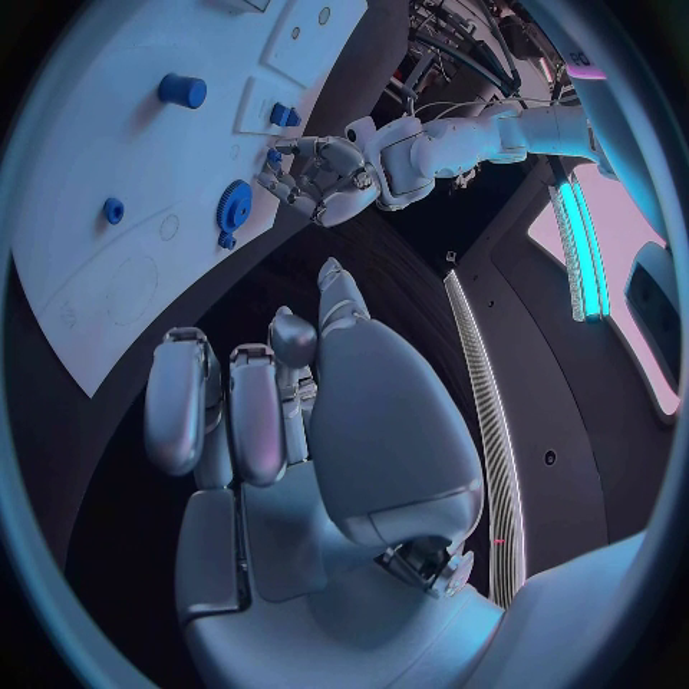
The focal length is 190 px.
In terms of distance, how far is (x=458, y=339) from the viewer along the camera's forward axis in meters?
2.11

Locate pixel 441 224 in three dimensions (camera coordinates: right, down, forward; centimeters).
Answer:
(147.0, -137.7, 235.4)

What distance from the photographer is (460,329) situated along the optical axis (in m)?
2.27

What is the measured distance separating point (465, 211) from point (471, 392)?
6.749 ft

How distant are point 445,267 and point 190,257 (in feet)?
10.78

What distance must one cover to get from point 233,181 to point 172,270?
0.12 meters

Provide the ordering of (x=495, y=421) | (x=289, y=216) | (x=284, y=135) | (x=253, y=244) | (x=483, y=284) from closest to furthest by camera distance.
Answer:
(x=284, y=135) < (x=253, y=244) < (x=289, y=216) < (x=495, y=421) < (x=483, y=284)

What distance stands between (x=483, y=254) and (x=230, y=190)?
10.255 feet

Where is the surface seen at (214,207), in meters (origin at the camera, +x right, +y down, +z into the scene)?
(-0.154, -0.135, 0.185)

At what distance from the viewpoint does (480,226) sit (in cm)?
227.0

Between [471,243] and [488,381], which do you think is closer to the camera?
[488,381]

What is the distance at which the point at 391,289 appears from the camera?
57.35 inches

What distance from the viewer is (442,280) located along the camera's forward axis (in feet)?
9.43

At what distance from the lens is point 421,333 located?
145.4cm

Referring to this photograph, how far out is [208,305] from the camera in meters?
0.30

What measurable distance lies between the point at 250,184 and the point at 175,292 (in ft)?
0.52

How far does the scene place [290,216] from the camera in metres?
0.46

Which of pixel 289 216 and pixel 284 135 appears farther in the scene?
pixel 289 216

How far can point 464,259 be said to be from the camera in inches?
100.49

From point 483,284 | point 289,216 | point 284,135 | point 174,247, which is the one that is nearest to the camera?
point 174,247

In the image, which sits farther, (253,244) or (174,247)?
(253,244)

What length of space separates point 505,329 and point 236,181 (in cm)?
245.5

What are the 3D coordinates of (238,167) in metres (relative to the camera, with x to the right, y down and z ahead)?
(-0.126, -0.177, 0.183)
